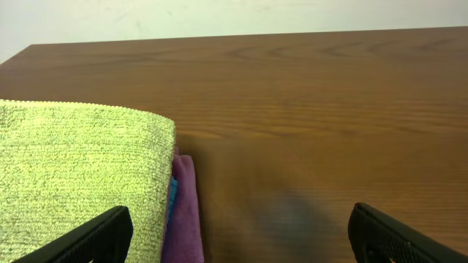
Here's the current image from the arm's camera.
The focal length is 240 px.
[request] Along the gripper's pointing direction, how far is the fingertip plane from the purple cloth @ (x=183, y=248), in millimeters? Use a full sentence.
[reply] In the gripper's forward direction, the gap from the tips to the purple cloth @ (x=183, y=248) measures 65 mm.
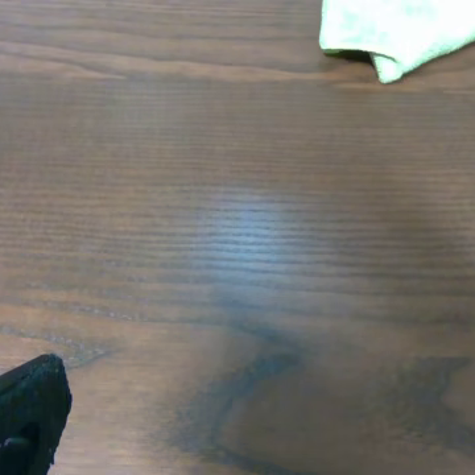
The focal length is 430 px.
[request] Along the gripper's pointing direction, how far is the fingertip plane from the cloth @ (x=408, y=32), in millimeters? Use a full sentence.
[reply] In the gripper's forward direction, the gap from the tips to the cloth @ (x=408, y=32) measures 245 mm.
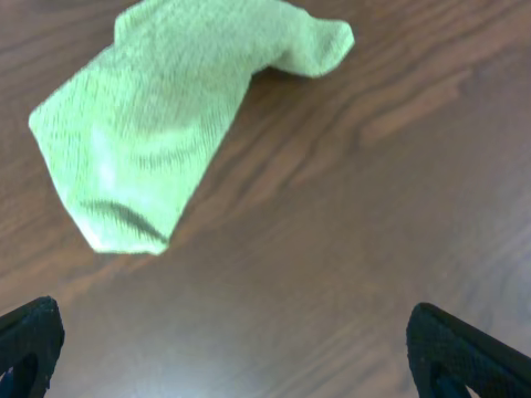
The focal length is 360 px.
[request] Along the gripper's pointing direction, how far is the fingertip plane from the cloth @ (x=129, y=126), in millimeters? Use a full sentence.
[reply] In the gripper's forward direction, the gap from the tips to the cloth @ (x=129, y=126) measures 183 mm.
